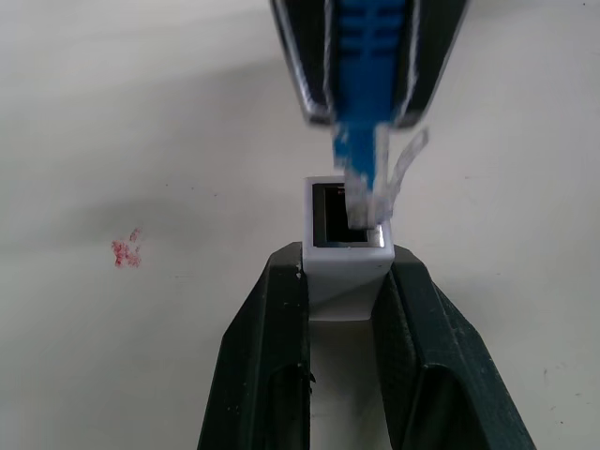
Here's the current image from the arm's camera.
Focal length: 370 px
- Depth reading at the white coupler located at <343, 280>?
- Approximately 79 mm.
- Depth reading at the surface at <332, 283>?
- Approximately 79 mm.
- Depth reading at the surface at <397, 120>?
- Approximately 61 mm.
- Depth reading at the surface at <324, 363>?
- Approximately 89 mm.
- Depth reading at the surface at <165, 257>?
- Approximately 113 mm.
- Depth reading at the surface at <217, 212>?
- Approximately 118 mm.
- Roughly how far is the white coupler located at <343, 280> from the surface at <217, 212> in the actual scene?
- Approximately 55 mm.
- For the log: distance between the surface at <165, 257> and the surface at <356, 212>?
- Approximately 67 mm.
